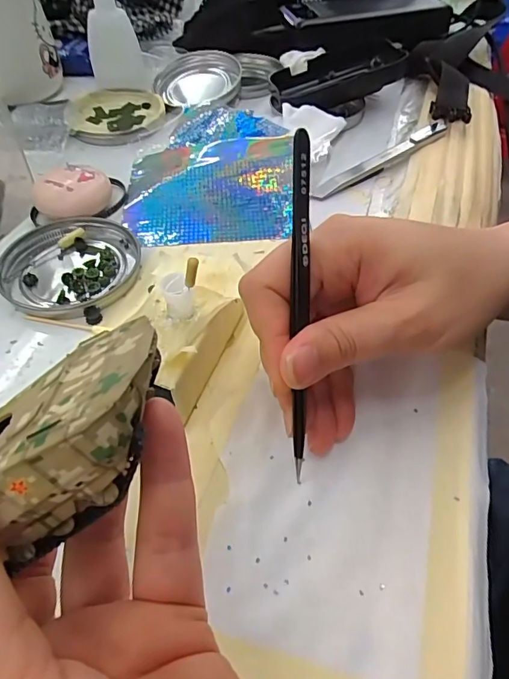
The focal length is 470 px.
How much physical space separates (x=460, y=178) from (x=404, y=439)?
0.212m

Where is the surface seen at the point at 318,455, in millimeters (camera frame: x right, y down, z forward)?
(27, 49, 201)

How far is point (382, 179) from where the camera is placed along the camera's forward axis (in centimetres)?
33.8

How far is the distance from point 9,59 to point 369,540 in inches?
17.42

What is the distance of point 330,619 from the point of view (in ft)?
0.536

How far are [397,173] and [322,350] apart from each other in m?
0.223

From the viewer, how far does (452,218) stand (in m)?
0.305

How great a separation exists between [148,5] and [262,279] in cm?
49.3

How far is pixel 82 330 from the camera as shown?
24.9 cm

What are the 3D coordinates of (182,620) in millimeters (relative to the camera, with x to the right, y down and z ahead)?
(-18, 71, 119)

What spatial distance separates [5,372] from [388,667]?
205 millimetres

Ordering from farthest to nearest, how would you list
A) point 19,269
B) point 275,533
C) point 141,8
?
point 141,8
point 19,269
point 275,533

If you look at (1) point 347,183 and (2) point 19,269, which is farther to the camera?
(1) point 347,183

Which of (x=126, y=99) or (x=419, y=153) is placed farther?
(x=126, y=99)

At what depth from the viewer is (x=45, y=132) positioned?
0.370 m

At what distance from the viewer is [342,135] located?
0.374 m

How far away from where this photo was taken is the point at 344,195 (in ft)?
1.065

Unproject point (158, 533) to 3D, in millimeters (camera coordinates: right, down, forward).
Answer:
(-25, 50, 123)

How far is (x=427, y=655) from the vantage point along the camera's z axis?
0.511 ft

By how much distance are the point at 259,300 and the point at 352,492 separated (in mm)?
87

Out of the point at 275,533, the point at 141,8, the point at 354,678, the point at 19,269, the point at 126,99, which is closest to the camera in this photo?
the point at 354,678

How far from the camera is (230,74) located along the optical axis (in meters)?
0.432
